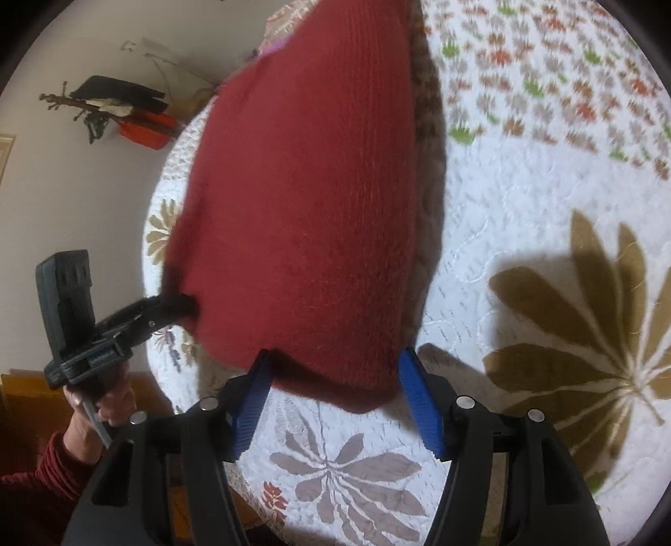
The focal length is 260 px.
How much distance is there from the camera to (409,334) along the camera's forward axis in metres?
0.14

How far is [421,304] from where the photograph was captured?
13.6cm

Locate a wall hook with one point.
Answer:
(69, 102)

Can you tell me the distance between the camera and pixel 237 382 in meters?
0.09

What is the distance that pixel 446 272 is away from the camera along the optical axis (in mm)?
127

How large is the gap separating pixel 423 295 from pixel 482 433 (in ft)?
0.28

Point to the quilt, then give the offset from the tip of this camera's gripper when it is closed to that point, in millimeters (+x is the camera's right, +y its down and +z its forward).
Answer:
(524, 210), offset (91, -73, -33)

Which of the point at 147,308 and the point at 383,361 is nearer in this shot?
the point at 383,361

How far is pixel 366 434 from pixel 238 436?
0.401ft

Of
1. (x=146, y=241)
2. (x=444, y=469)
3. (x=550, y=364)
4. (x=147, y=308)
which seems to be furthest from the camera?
(x=146, y=241)

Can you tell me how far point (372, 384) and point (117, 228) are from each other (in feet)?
6.63

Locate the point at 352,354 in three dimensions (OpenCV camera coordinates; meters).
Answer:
(0.009, 0.037, 0.134)

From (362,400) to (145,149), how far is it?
2.10 m

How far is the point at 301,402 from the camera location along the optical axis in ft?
0.67

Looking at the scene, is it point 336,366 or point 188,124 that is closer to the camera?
point 336,366

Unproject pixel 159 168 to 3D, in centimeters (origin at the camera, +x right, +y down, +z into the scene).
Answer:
(-131.3, -87.0, 143.2)

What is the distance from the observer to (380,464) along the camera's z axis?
15.6 centimetres

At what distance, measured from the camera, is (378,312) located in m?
0.13

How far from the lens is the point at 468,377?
117mm
